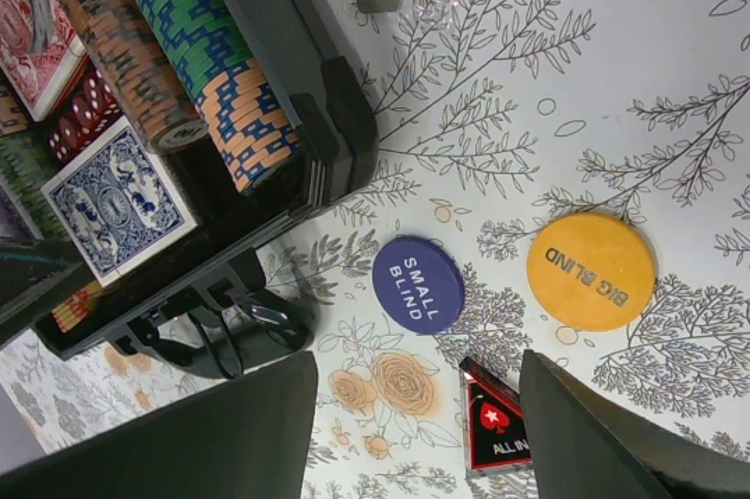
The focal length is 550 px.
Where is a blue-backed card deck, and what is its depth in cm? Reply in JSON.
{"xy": [117, 202], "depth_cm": 29.8}
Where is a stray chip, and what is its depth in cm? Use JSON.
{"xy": [496, 439], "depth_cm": 26.1}
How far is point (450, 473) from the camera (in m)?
0.300
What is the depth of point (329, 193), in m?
0.199
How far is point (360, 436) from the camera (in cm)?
32.7
